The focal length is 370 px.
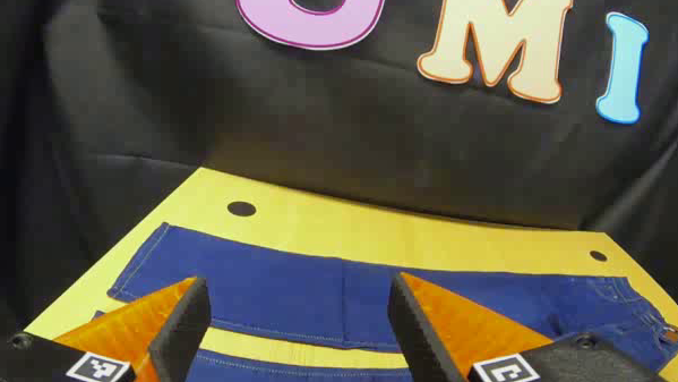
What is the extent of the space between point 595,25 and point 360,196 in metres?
0.655

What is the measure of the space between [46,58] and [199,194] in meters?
0.501

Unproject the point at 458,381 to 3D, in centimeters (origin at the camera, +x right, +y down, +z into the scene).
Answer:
(3.3, 5.9, 8.2)

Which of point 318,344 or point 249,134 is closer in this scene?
point 318,344

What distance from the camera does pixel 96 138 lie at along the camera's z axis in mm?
640

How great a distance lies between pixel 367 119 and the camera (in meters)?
0.637

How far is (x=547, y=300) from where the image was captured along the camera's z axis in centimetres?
48.4

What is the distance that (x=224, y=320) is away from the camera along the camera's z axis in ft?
1.236

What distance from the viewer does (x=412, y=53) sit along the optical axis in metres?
0.578

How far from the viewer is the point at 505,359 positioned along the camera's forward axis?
82 millimetres

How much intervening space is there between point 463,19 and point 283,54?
1.094 ft

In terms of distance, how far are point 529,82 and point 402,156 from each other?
30.1cm

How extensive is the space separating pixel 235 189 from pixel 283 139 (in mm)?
140

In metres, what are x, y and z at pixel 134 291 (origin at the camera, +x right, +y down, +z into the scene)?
(-0.237, 0.148, 0.370)

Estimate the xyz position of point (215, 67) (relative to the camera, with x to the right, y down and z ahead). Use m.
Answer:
(-0.222, -0.248, 0.587)

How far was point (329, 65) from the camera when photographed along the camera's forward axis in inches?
23.15

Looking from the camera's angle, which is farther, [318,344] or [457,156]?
[457,156]

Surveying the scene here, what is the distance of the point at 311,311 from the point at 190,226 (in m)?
0.241

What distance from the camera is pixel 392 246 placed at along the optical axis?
59.2 cm

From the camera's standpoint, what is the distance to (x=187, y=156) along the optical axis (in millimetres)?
684
